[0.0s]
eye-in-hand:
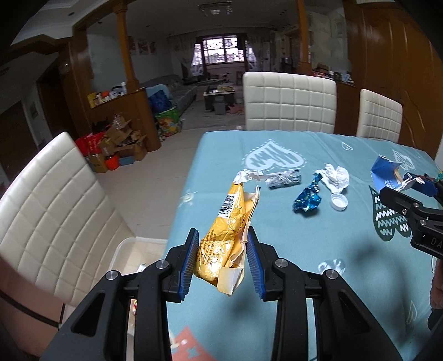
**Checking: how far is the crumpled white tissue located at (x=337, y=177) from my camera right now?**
Estimated at 31.1 centimetres.

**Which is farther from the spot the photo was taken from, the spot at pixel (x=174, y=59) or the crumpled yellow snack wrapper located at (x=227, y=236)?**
I'd go with the spot at pixel (x=174, y=59).

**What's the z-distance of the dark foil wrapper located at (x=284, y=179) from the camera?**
33.0 centimetres.

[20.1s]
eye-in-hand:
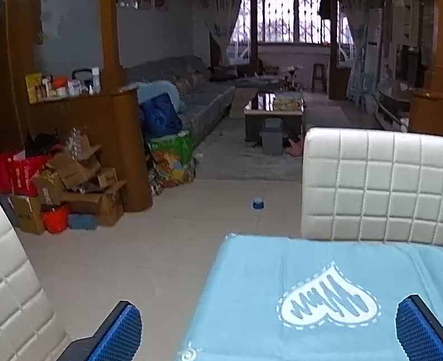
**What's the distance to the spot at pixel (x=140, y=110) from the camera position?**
I'd estimate 275.1 centimetres.

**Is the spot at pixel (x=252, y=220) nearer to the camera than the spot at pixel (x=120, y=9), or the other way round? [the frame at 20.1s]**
The spot at pixel (x=252, y=220) is closer to the camera.

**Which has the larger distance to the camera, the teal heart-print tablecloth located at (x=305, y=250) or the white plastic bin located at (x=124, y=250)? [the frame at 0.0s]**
the white plastic bin

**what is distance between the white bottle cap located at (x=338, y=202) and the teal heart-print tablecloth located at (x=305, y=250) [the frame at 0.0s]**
My estimate is 13.9 centimetres.

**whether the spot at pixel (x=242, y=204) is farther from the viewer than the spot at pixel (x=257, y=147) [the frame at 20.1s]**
No

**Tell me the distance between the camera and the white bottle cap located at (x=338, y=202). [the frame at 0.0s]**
I'd say 28.7 centimetres.

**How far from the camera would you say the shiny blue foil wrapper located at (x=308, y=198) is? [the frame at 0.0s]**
27.6 centimetres.

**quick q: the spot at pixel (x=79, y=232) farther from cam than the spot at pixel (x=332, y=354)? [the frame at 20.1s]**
Yes

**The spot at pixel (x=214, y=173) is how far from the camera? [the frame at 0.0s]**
Around 39.5 centimetres.

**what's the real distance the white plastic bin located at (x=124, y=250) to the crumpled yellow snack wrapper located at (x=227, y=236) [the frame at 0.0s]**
They're about 47.3 centimetres apart.

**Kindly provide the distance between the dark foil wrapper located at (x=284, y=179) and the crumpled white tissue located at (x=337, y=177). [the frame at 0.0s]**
Roughly 12.6 centimetres.

